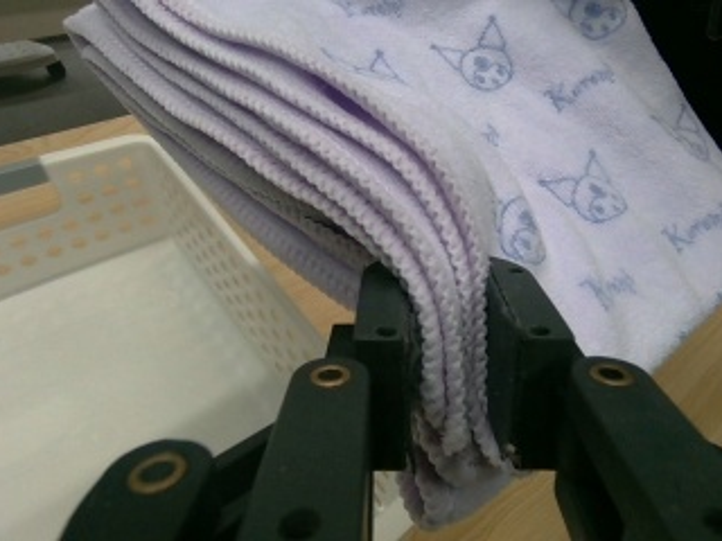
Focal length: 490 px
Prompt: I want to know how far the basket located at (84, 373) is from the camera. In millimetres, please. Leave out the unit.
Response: 300

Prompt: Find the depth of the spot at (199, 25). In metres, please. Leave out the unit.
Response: 0.109

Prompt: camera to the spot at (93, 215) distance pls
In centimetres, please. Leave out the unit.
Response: 33.8

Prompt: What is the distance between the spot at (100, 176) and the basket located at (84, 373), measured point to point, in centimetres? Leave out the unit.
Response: 12.5

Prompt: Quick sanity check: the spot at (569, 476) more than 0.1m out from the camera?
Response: no

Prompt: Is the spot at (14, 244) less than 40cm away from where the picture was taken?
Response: yes

